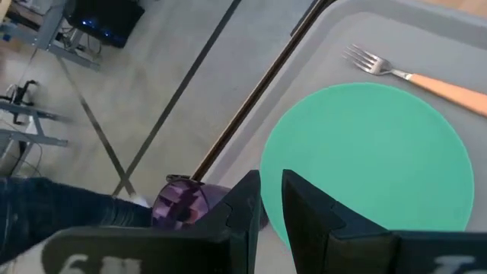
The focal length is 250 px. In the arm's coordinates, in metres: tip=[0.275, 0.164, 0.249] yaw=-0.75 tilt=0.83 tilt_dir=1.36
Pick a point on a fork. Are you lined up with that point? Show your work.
Fork: pixel (374, 65)
Where the gripper would land if it went straight down: (348, 210)
Gap right in the picture ≈ 0.061 m
Gap up in the picture ≈ 0.194 m
Picture right, in the arm's axes = (cos(yaw), sin(yaw)) = (cos(-0.75), sin(-0.75)) = (0.732, -0.682)
Picture up, in the arm's axes = (-sin(yaw), cos(yaw)) = (0.682, 0.732)
Move = gap right × picture right + gap up × picture up = 0.061 × (0.732, -0.682) + 0.194 × (0.682, 0.732) = (0.177, 0.100) m
New position = tip + move = (0.275, 0.164) + (0.177, 0.100) = (0.452, 0.264) m
Length of the move = √(0.177² + 0.100²) = 0.203 m
Lined up (within 0.02 m)? 0.203 ≥ 0.02, so no
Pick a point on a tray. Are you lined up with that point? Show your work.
Tray: pixel (427, 36)
Where the gripper would land if it went straight down: (348, 210)
Gap right in the picture ≈ 0.126 m
Gap up in the picture ≈ 0.211 m
Picture right, in the arm's axes = (cos(yaw), sin(yaw)) = (cos(-0.75), sin(-0.75)) = (0.732, -0.682)
Picture up, in the arm's axes = (-sin(yaw), cos(yaw)) = (0.682, 0.732)
Move = gap right × picture right + gap up × picture up = 0.126 × (0.732, -0.682) + 0.211 × (0.682, 0.732) = (0.236, 0.069) m
New position = tip + move = (0.275, 0.164) + (0.236, 0.069) = (0.511, 0.233) m
Length of the move = √(0.236² + 0.069²) = 0.246 m
Lined up (within 0.02 m)? 0.246 ≥ 0.02, so no
